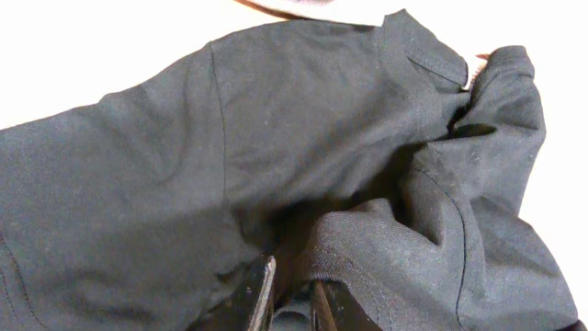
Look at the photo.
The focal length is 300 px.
Q: Need depth of the spot at pixel column 208, row 294 from the camera. Answer in cm.
A: 19.8 centimetres
Q: Need depth of the spot at pixel column 80, row 171 from the camera. Answer in cm.
A: 18.1 centimetres
Q: Need depth of the spot at pixel column 29, row 18 from the camera. Answer in cm.
A: 17.6 centimetres
Q: Need depth of the spot at pixel column 138, row 54 from the camera. Answer in cm.
A: 19.2 centimetres
Q: Need depth of the spot at pixel column 53, row 232 from the camera. Answer in cm.
A: 17.6 centimetres
Q: Need depth of the spot at pixel column 139, row 295 from the camera. Answer in cm.
A: 18.7 centimetres
Q: What's the spatial distance between the spot at pixel column 138, row 54 and the spot at pixel column 208, row 294 (cm)?
A: 16.4 centimetres
